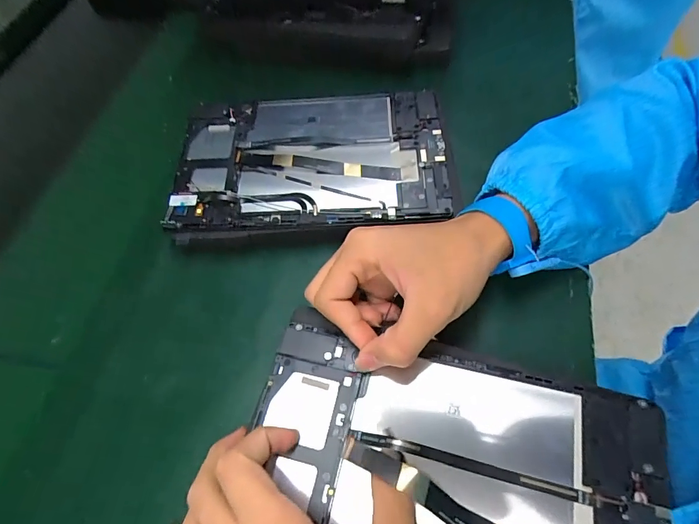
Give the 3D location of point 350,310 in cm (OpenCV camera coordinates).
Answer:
(0.1, 3.1, 25.7)

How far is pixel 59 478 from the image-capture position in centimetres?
28.0

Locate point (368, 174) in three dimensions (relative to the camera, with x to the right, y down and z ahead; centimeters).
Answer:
(1.6, -7.6, 34.4)

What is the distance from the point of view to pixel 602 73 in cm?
74.8

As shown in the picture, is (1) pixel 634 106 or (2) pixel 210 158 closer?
(1) pixel 634 106

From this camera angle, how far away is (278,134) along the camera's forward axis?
0.364 m

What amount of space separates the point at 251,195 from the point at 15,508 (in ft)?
0.902

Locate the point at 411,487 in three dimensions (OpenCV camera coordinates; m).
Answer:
(0.034, 0.123, 0.215)

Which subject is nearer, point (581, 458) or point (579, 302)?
point (581, 458)

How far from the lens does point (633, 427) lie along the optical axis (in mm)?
233

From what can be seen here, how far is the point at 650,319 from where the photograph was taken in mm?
1046

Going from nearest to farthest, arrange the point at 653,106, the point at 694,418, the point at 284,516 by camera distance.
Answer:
1. the point at 284,516
2. the point at 694,418
3. the point at 653,106

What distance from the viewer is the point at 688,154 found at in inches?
11.32

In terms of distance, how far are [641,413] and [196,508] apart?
0.855 feet

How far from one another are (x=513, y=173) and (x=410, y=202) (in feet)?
0.260

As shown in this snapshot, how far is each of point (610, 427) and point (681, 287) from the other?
3.492 ft

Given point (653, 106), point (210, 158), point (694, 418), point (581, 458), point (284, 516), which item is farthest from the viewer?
point (210, 158)

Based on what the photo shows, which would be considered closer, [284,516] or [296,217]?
[284,516]

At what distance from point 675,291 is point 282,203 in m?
1.152

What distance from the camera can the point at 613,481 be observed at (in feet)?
0.733

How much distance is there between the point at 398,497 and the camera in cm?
21.1

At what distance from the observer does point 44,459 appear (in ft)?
0.938

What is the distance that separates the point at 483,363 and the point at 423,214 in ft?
0.406
